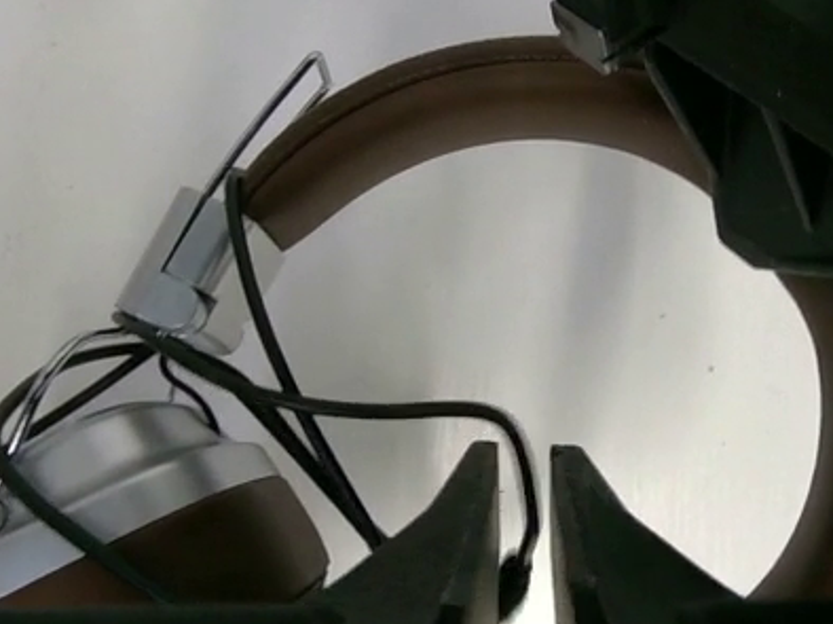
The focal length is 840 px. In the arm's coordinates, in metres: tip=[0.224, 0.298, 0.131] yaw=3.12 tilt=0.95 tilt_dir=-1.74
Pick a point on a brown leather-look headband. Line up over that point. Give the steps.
Brown leather-look headband: at (508, 89)
Going straight down, the gripper lands at: (442, 439)
Error right in the picture ≈ -0.003 m
Error up in the picture ≈ 0.068 m
Picture right, in the arm's axes = (cos(yaw), sin(yaw)) = (cos(3.12), sin(3.12)) = (-1.000, 0.022)
Picture up, in the arm's axes = (-sin(yaw), cos(yaw)) = (-0.022, -1.000)
Move = error right * picture right + error up * picture up = -0.003 * (-1.000, 0.022) + 0.068 * (-0.022, -1.000) = (0.002, -0.068) m
Goal = tip + move = (0.224, 0.298) + (0.002, -0.068) = (0.226, 0.230) m
Distance to move = sqrt(0.002^2 + (-0.068)^2) = 0.068 m
Lined up to begin with (within 0.02 m)? 0.068 >= 0.02, so no
